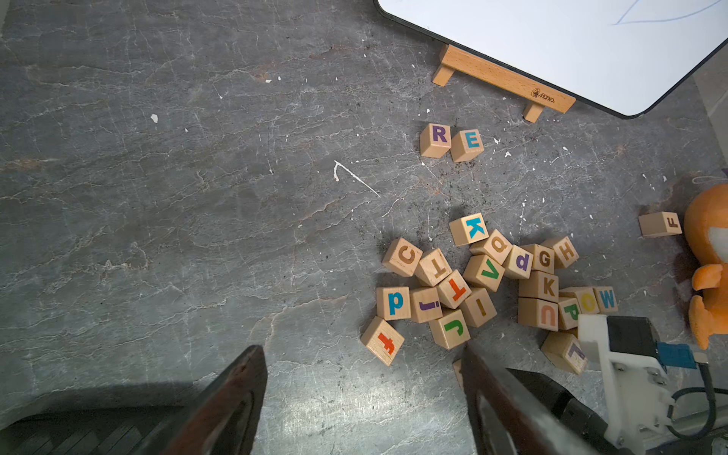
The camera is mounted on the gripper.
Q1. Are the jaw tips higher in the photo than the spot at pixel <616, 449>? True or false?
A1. True.

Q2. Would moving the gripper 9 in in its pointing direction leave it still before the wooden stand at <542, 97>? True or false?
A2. True.

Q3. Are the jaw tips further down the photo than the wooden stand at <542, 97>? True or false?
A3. True.

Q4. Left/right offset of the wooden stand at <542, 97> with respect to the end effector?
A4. For the wooden stand at <542, 97>: 9.6 in to the right.

